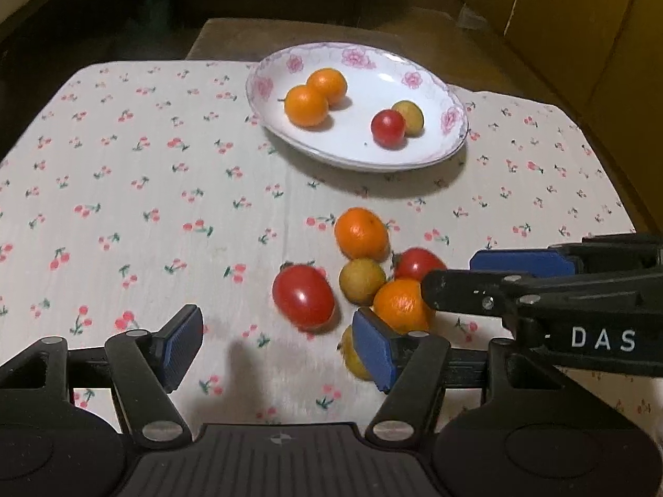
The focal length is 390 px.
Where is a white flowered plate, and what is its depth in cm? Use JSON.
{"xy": [381, 78], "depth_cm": 35.9}
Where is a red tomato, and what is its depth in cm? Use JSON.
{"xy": [302, 296], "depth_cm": 19.5}
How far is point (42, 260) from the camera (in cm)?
21.9
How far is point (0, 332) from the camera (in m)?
0.185
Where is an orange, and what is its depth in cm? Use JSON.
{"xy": [361, 234], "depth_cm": 22.7}
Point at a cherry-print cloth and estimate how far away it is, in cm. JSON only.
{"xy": [145, 195], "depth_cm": 26.2}
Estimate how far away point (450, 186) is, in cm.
28.9
